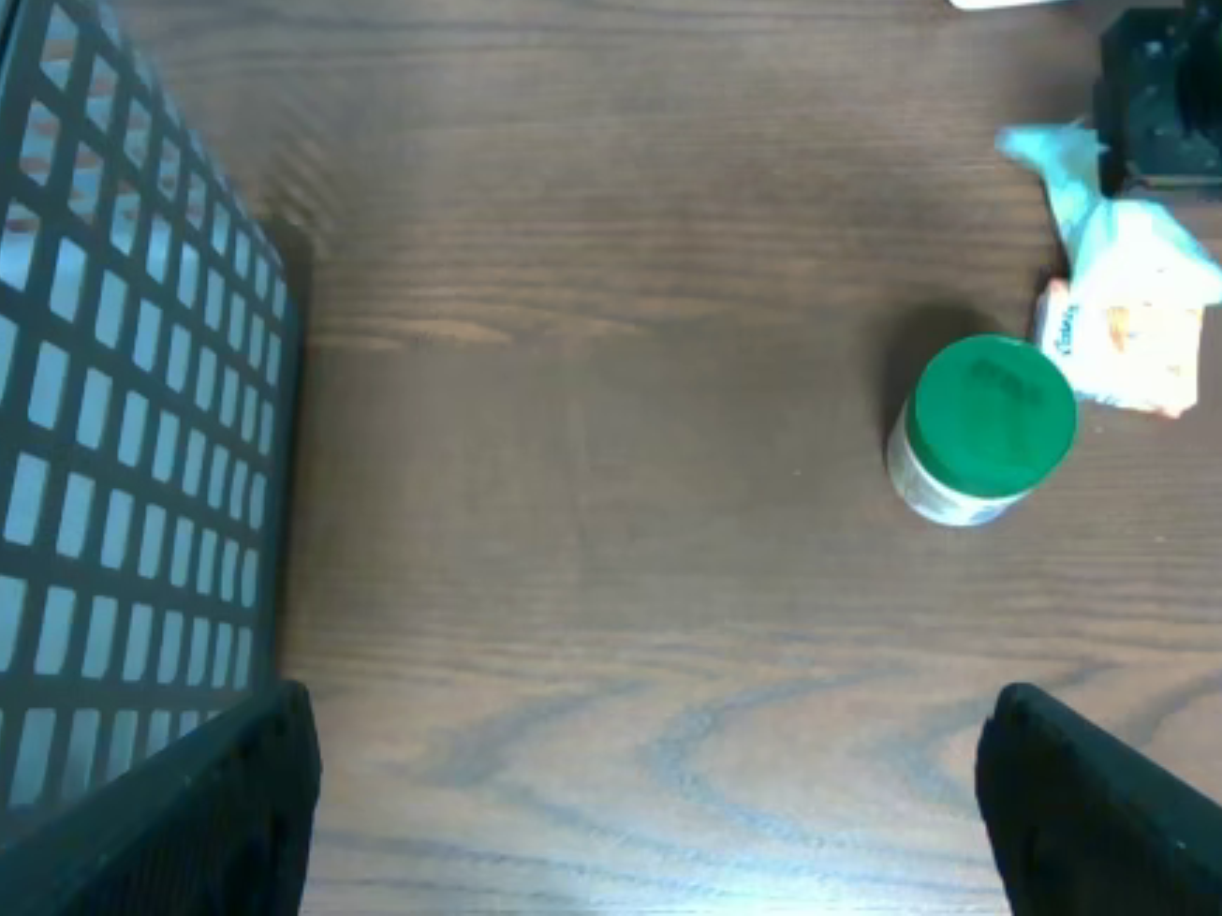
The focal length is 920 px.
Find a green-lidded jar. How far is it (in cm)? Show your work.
Pixel: (987, 422)
Endpoints: (922, 376), (1033, 487)
Apparent size = sqrt((1033 - 922)**2 + (487 - 376)**2) = 157 px
True size ~ 6.2 cm
Distance = focal length * true size / apparent size = 920 * 6.2 / 157 = 36.3 cm
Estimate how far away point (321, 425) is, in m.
0.491
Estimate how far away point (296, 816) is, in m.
0.096
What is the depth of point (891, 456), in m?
0.441
